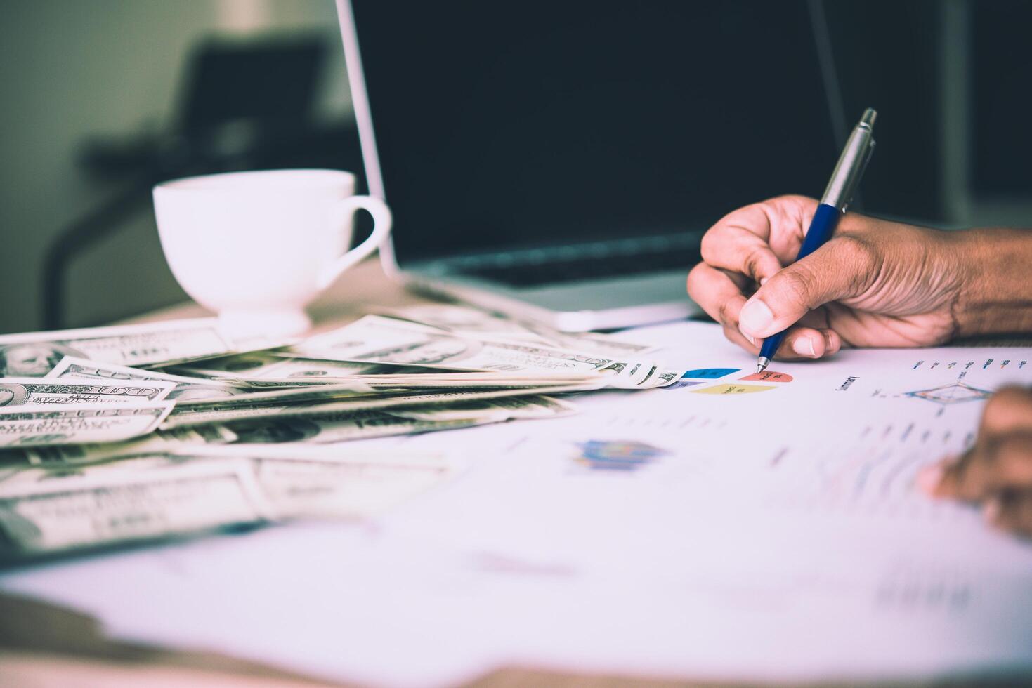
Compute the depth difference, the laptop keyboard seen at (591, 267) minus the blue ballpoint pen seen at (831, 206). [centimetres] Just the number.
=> 16.0
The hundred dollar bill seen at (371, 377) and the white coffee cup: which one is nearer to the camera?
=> hundred dollar bill
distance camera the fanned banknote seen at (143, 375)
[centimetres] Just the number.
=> 47.8
